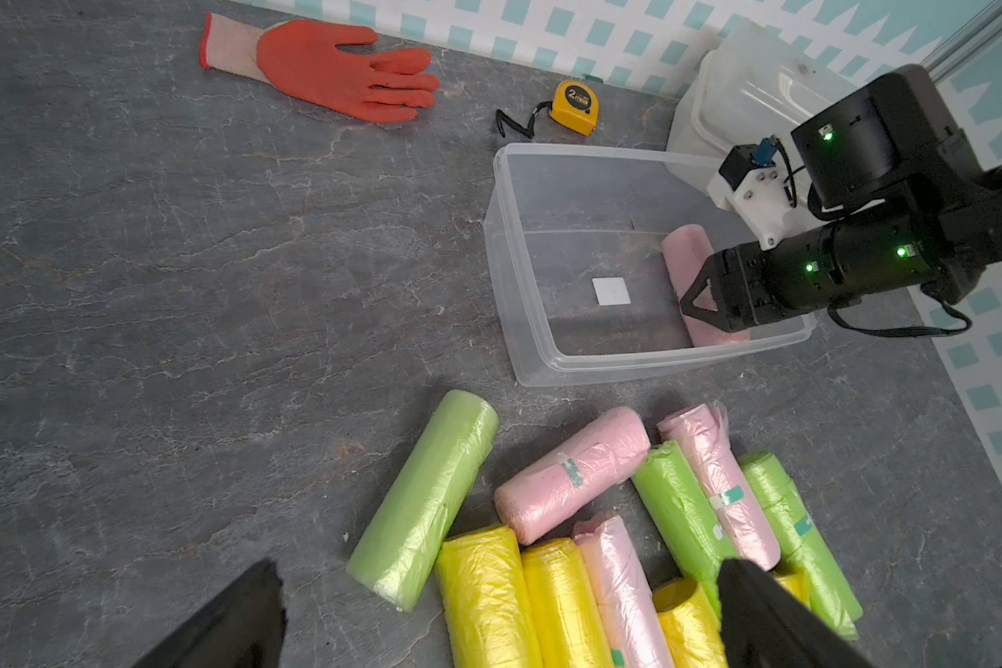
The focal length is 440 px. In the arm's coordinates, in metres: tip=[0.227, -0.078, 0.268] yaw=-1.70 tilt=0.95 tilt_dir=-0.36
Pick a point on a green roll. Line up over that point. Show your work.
Green roll: at (394, 556)
Spot straight below the gripper: (394, 574)
Error right in the image ≈ -0.001 m
Error up in the image ≈ 0.009 m
Image right, in the arm's axes = (cos(yaw), sin(yaw)) = (cos(-1.70), sin(-1.70)) = (-0.129, -0.992)
Image up, in the arm's axes = (-sin(yaw), cos(yaw)) = (0.992, -0.129)
Move = error right × image right + error up × image up = -0.001 × (-0.129, -0.992) + 0.009 × (0.992, -0.129) = (0.009, 0.000) m
Target = tip + move = (0.227, -0.078) + (0.009, 0.000) = (0.236, -0.078) m
Length of the move = √(0.009² + 0.000²) = 0.009 m
Lined up before the move (within 0.02 m)? 0.009 < 0.02, so yes
